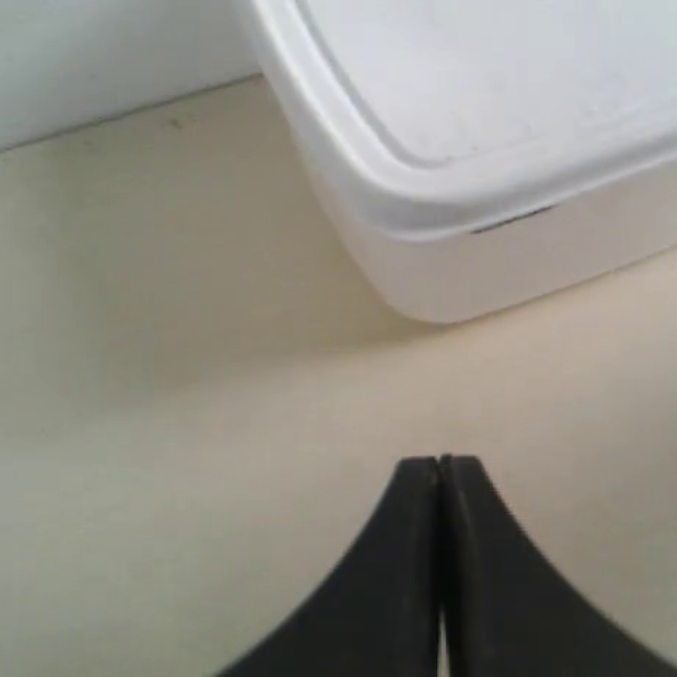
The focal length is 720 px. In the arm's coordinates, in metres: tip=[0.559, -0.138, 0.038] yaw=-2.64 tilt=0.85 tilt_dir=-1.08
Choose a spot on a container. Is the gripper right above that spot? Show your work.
Container: pixel (503, 152)
Spot straight below the gripper: (432, 577)
Gap right in the picture ≈ 0.015 m
Gap up in the picture ≈ 0.083 m
Picture right, in the arm's axes = (cos(yaw), sin(yaw)) = (cos(-2.64), sin(-2.64)) = (-0.877, -0.481)
Picture up, in the arm's axes = (-sin(yaw), cos(yaw)) = (0.481, -0.877)
Move = gap right × picture right + gap up × picture up = 0.015 × (-0.877, -0.481) + 0.083 × (0.481, -0.877) = (0.027, -0.080) m
New position = tip + move = (0.559, -0.138) + (0.027, -0.080) = (0.586, -0.218) m
Length of the move = √(0.027² + (-0.080)²) = 0.084 m
Lined up (within 0.02 m)? 0.084 ≥ 0.02, so no
